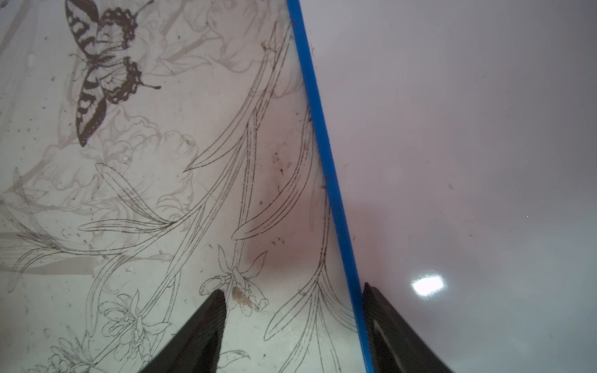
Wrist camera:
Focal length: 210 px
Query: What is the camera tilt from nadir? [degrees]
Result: 10°
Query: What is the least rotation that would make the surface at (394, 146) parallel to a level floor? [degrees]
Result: 0°
